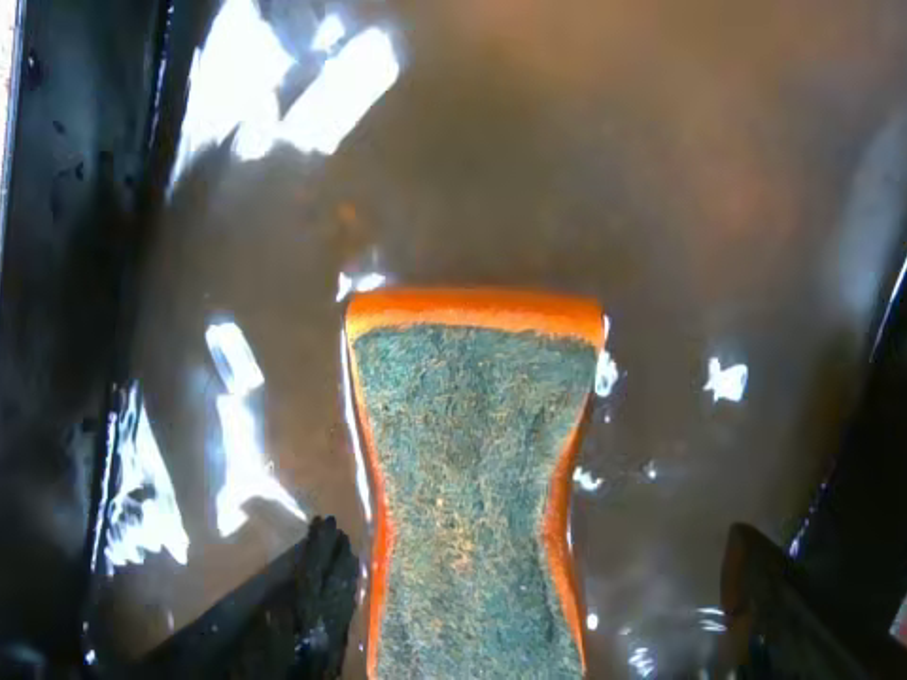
(1) Which direction, left or right, aligns the end effector with the sponge @ (471, 357)? Use a full sentence.
Solution: Relative to my fingers, the sponge @ (471, 357) is on my left.
(2) Please report the up or down distance, in the wrist camera image, between the gripper's pointing line and the sponge @ (471, 357). Use a full sentence.
Solution: On the wrist cam picture, the sponge @ (471, 357) is away from where the fingers aim, vertically, by 1.9 centimeters up.
(3) How much reach is still needed along the approach axis to get level with the sponge @ (471, 357)? Use a full sentence.
Solution: The forward distance from the fingertips along the tool axis to the sponge @ (471, 357) is 3.1 centimeters.
